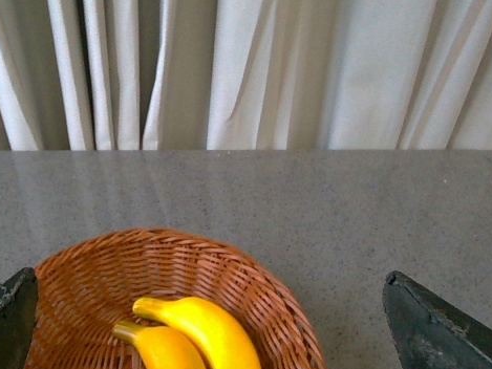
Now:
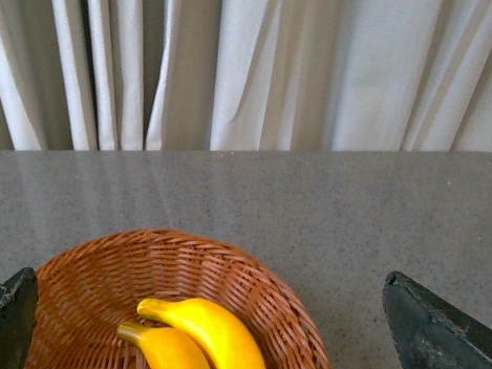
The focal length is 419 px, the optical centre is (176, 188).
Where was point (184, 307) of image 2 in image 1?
[179, 306]
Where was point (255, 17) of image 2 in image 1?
[250, 16]
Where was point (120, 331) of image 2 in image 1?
[115, 330]
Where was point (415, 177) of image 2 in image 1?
[412, 175]
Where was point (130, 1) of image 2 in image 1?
[126, 1]
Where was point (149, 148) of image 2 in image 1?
[146, 147]
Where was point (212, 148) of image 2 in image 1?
[209, 147]
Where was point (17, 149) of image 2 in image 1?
[14, 149]
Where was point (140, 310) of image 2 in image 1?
[135, 309]
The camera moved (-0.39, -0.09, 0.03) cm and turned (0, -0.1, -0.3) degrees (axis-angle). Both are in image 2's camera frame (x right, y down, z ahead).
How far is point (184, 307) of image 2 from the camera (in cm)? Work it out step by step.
Same point in image 1: (179, 306)
Lens distortion: small
Corrected for the turn = (179, 306) rotated by (0, 0.1, 0.3) degrees = (179, 306)
Shift in x = 179 - 184 = -5 px, too small to triangulate
Depth ≈ 34.8 cm
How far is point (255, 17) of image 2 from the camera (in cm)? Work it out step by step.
Same point in image 1: (250, 16)
Lens distortion: small
Corrected for the turn = (250, 16) rotated by (0, 0.1, 0.3) degrees = (252, 16)
Shift in x = 252 - 255 = -3 px, too small to triangulate
Depth ≈ 50.5 cm
